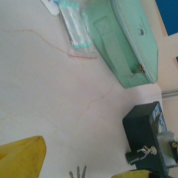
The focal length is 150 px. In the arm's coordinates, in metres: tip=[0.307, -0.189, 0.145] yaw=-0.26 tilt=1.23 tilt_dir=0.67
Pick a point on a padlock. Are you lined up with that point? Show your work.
Padlock: at (134, 157)
Going straight down, the gripper lands at: (7, 147)
Error right in the picture ≈ 0.278 m
Error up in the picture ≈ -0.017 m
Picture right, in the arm's axes = (cos(yaw), sin(yaw)) = (cos(-0.26), sin(-0.26)) = (0.966, -0.257)
Picture up, in the arm's axes = (-sin(yaw), cos(yaw)) = (0.257, 0.966)
Move = error right · picture right + error up · picture up = 0.278 · (0.966, -0.257) + (-0.017) · (0.257, 0.966) = (0.264, -0.088) m
Target = tip + move = (0.307, -0.189) + (0.264, -0.088) = (0.571, -0.277) m
Length of the move = √(0.264² + (-0.088)²) = 0.278 m
Lined up (within 0.02 m)? 0.278 ≥ 0.02, so no
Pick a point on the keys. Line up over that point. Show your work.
Keys: at (77, 172)
Going straight down, the gripper lands at: (7, 147)
Error right in the picture ≈ 0.110 m
Error up in the picture ≈ -0.035 m
Picture right, in the arm's axes = (cos(yaw), sin(yaw)) = (cos(-0.26), sin(-0.26)) = (0.966, -0.257)
Picture up, in the arm's axes = (-sin(yaw), cos(yaw)) = (0.257, 0.966)
Move = error right · picture right + error up · picture up = 0.110 · (0.966, -0.257) + (-0.035) · (0.257, 0.966) = (0.097, -0.062) m
Target = tip + move = (0.307, -0.189) + (0.097, -0.062) = (0.404, -0.251) m
Length of the move = √(0.097² + (-0.062)²) = 0.115 m
Already lined up (within 0.02 m)? 0.115 ≥ 0.02, so no
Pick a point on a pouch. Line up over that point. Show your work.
Pouch: at (127, 44)
Going straight down, the gripper lands at: (7, 147)
Error right in the picture ≈ 0.151 m
Error up in the picture ≈ 0.210 m
Picture right, in the arm's axes = (cos(yaw), sin(yaw)) = (cos(-0.26), sin(-0.26)) = (0.966, -0.257)
Picture up, in the arm's axes = (-sin(yaw), cos(yaw)) = (0.257, 0.966)
Move = error right · picture right + error up · picture up = 0.151 · (0.966, -0.257) + 0.210 · (0.257, 0.966) = (0.200, 0.164) m
Target = tip + move = (0.307, -0.189) + (0.200, 0.164) = (0.507, -0.025) m
Length of the move = √(0.200² + 0.164²) = 0.259 m
Already lined up (within 0.02 m)? 0.259 ≥ 0.02, so no
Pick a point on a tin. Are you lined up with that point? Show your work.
Tin: at (142, 124)
Going straight down, the gripper lands at: (7, 147)
Error right in the picture ≈ 0.259 m
Error up in the picture ≈ 0.056 m
Picture right, in the arm's axes = (cos(yaw), sin(yaw)) = (cos(-0.26), sin(-0.26)) = (0.966, -0.257)
Picture up, in the arm's axes = (-sin(yaw), cos(yaw)) = (0.257, 0.966)
Move = error right · picture right + error up · picture up = 0.259 · (0.966, -0.257) + 0.056 · (0.257, 0.966) = (0.265, -0.012) m
Target = tip + move = (0.307, -0.189) + (0.265, -0.012) = (0.572, -0.201) m
Length of the move = √(0.265² + (-0.012)²) = 0.265 m
Lined up (within 0.02 m)? 0.265 ≥ 0.02, so no
